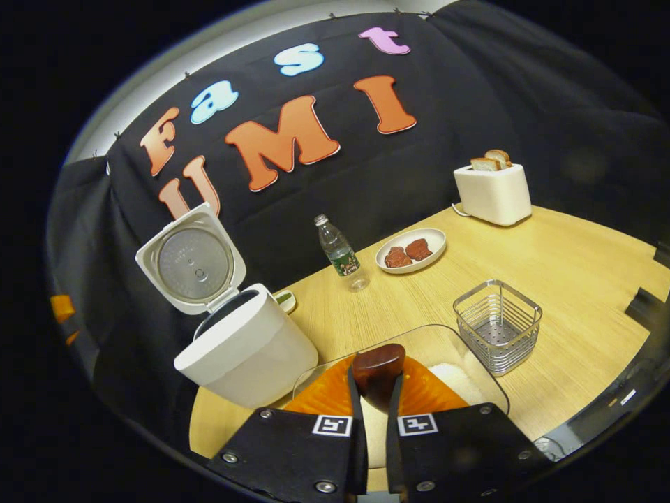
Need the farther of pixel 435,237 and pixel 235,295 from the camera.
I think pixel 435,237.
